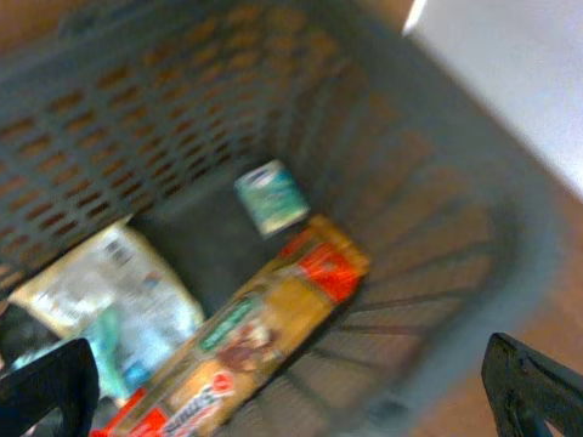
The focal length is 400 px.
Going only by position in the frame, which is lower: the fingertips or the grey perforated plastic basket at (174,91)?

the fingertips

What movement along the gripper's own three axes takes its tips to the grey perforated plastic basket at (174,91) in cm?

9.8 cm left; 2.4 cm up; 26.7 cm forward

